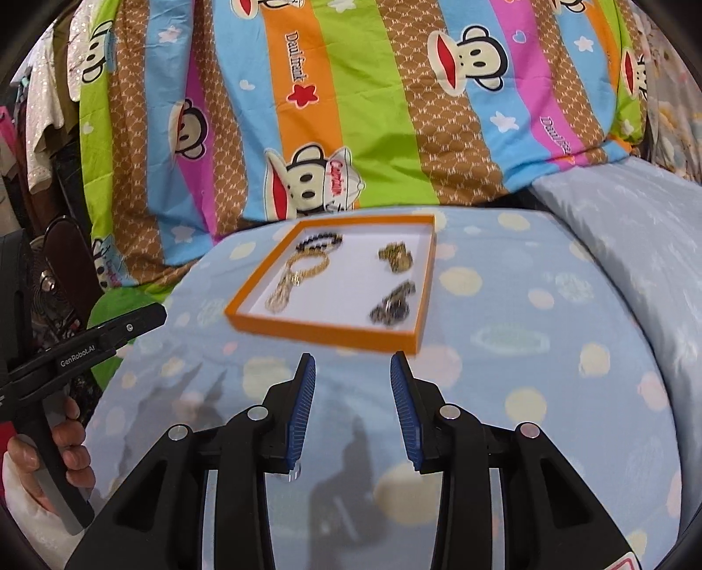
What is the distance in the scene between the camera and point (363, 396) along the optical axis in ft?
0.670

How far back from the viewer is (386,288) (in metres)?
0.296

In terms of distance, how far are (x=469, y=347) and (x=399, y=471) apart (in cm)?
11.8

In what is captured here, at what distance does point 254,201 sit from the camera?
1.819 feet

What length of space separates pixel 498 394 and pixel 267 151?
1.846 ft

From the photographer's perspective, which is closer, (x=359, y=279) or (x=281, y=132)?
(x=359, y=279)

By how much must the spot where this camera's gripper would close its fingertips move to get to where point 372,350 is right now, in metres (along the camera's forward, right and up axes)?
(0.102, 0.016, -0.011)

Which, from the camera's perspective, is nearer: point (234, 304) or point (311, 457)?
point (311, 457)

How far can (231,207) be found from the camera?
567 millimetres

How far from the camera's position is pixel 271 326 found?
0.259 metres

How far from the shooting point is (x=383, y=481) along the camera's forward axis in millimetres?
150

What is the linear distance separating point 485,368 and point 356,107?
21.07 inches

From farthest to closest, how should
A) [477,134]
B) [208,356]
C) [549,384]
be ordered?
[477,134] → [208,356] → [549,384]

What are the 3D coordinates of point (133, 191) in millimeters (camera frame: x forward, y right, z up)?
(449, -516, 243)

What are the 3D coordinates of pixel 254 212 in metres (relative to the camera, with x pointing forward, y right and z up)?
(0.555, -0.217, 0.182)

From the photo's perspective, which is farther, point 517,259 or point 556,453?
point 517,259

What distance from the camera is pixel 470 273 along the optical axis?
0.284m

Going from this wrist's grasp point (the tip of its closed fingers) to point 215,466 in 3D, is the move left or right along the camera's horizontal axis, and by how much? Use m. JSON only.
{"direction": "left", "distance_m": 0.043}

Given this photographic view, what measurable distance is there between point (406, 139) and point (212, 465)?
55.6cm

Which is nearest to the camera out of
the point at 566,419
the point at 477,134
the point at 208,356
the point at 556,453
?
the point at 556,453

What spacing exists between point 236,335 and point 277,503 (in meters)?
0.192

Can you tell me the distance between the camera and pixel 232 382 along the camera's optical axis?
24.0 centimetres

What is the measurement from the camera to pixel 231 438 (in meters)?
0.064

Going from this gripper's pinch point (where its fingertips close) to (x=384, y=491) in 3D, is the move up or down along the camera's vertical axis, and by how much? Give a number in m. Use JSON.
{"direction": "down", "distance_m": 0.093}

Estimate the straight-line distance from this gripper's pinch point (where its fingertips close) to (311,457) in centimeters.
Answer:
9.9

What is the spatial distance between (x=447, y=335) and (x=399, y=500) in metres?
0.145

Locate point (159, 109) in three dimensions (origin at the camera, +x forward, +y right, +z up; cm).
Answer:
(40.7, -45.8, 44.2)
